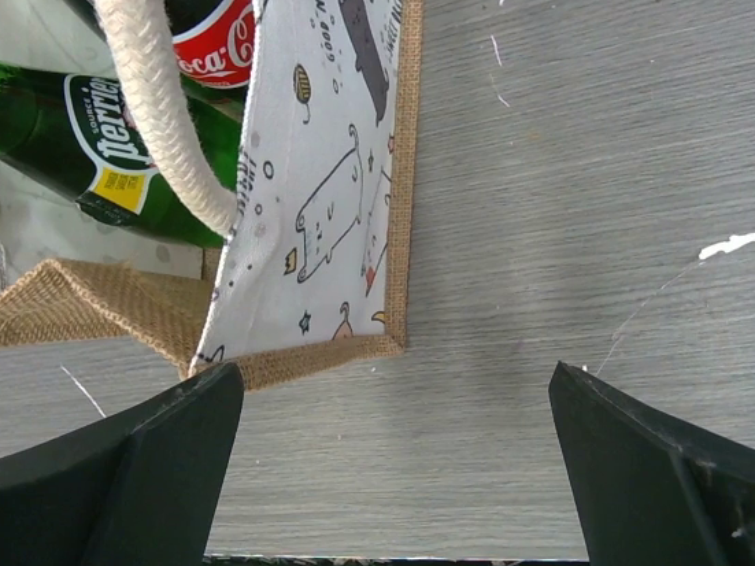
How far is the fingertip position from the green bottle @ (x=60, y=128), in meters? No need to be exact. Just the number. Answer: 0.15
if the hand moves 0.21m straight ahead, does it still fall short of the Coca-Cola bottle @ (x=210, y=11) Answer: no
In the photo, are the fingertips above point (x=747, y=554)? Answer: yes
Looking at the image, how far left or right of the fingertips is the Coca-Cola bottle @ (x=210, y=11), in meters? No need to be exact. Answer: left 0.06
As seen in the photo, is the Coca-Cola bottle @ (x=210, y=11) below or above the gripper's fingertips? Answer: above
